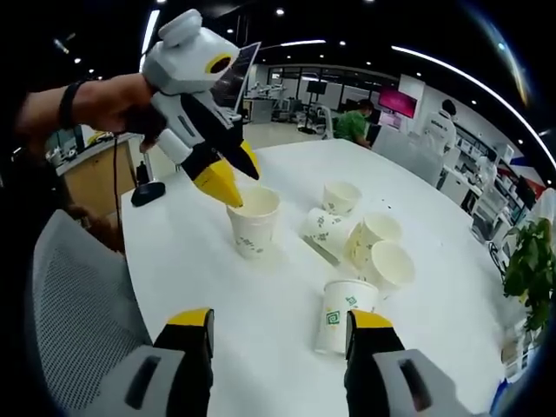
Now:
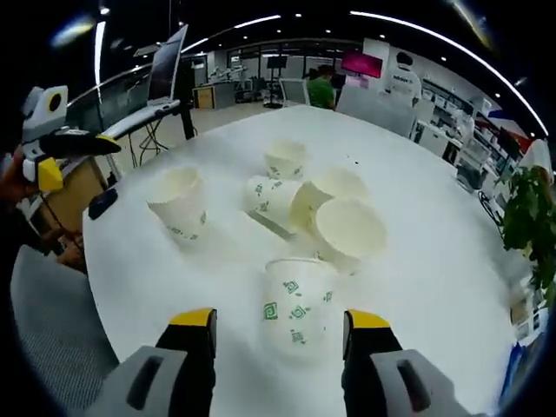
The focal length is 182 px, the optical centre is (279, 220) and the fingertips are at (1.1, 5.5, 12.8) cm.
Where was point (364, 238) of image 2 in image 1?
[401, 272]
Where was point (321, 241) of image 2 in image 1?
[364, 270]
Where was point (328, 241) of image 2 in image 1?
[380, 272]
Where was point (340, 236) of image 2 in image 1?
[386, 269]
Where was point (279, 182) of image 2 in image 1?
[338, 218]
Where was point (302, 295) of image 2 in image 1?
[358, 307]
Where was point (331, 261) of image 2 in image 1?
[377, 286]
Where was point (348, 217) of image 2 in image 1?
[392, 256]
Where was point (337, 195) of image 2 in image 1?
[385, 238]
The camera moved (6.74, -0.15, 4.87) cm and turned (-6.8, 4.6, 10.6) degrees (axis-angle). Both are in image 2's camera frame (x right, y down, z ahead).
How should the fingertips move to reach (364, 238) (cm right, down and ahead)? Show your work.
Same point in image 1: (401, 272)
Lens distortion: too large to triangulate
Depth ≈ 15.1 cm
Right of the camera ≈ 7.7 cm
Down from the camera ≈ 1.6 cm
From the fingertips = (right, down, depth) − fingertips = (7.7, 1.6, 15.1) − (1.1, 5.5, 12.8) = (6.6, -3.9, 2.3) cm
Between the fingers? no
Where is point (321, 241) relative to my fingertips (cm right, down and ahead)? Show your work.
Same point in image 1: (364, 270)
Lens distortion: too large to triangulate
Depth ≈ 15.8 cm
Right of the camera = (x − centre x) × depth / focal length = (321 − 279) × 15.8 / 182 = 3.6 cm
Down from the camera = (y − centre y) × depth / focal length = (241 − 220) × 15.8 / 182 = 1.8 cm
From the fingertips = (right, down, depth) − fingertips = (3.6, 1.8, 15.8) − (1.1, 5.5, 12.8) = (2.5, -3.7, 3.0) cm
Between the fingers? no
